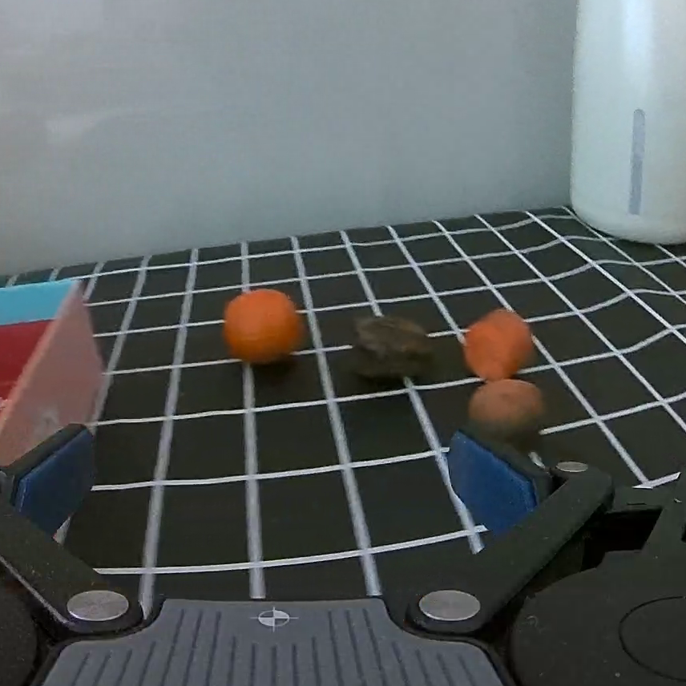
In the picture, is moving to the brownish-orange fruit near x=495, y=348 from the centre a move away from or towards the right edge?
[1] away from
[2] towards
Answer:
[2] towards
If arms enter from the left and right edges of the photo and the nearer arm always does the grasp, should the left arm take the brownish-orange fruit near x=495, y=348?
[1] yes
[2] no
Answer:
[2] no
